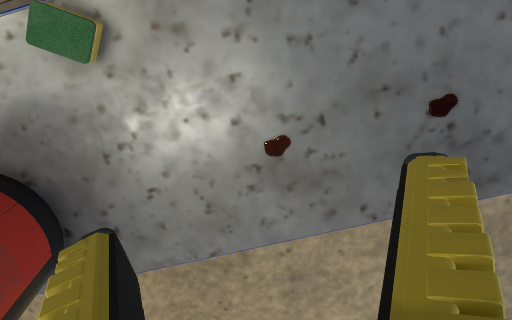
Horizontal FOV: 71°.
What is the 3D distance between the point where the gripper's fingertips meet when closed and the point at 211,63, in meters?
0.48

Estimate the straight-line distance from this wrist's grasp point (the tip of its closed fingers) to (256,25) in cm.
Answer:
47.7

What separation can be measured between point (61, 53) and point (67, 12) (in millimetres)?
60

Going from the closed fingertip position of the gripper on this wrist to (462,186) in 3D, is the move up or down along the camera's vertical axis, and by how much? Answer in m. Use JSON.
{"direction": "up", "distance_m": 0.017}

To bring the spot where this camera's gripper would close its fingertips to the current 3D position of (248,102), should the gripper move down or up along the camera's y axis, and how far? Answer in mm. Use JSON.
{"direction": "up", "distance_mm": 120}

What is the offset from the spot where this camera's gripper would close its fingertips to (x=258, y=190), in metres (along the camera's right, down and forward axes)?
(0.003, 0.031, 0.519)

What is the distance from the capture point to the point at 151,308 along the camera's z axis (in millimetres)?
1152

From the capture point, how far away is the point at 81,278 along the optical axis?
0.355 ft

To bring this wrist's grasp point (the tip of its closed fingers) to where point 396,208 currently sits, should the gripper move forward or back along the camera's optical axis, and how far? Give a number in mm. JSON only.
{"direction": "back", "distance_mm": 37}

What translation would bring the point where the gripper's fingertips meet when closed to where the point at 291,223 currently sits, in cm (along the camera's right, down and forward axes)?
(6.5, 9.5, 54.4)

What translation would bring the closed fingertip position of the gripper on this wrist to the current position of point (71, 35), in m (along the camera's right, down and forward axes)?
(-0.274, -0.208, 0.396)

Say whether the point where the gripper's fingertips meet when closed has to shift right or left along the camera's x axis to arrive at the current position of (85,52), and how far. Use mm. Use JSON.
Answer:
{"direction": "left", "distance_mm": 257}

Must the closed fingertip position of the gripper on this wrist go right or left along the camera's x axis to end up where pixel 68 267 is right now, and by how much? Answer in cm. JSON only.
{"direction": "left", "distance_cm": 6.3}

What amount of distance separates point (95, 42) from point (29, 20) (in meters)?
0.09

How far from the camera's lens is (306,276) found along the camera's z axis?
109.8cm

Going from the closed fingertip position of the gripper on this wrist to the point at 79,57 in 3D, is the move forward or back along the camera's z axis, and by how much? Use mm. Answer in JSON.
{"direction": "forward", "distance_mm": 407}

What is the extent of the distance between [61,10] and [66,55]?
63mm

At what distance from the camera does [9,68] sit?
0.58m

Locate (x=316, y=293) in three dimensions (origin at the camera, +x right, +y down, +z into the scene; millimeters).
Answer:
(187, 413, 1121)

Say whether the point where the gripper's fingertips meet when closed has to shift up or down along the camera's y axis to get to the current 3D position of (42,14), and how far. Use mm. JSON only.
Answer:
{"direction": "up", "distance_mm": 235}
